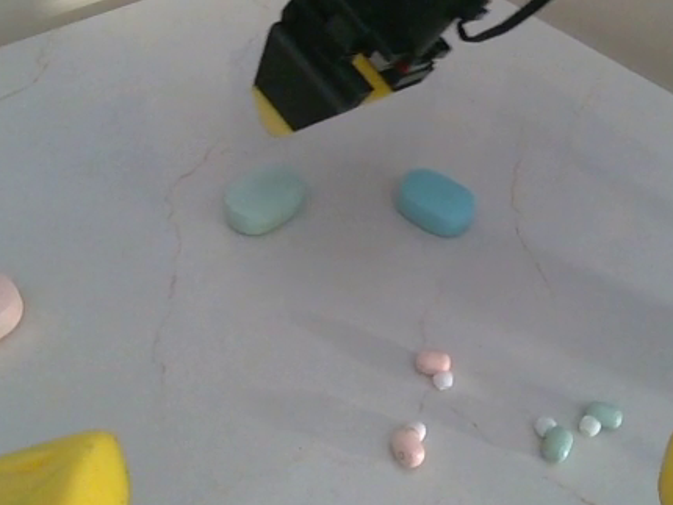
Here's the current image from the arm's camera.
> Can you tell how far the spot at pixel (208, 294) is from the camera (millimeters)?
It's 410 millimeters away.
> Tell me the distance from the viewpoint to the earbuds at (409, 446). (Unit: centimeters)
Close to 34.7 centimeters.
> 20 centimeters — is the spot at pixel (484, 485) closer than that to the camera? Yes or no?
No
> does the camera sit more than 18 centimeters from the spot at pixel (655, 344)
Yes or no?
Yes
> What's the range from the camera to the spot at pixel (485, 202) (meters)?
Approximately 0.484 meters.
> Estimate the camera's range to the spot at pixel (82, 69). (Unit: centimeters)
54.3 centimeters.
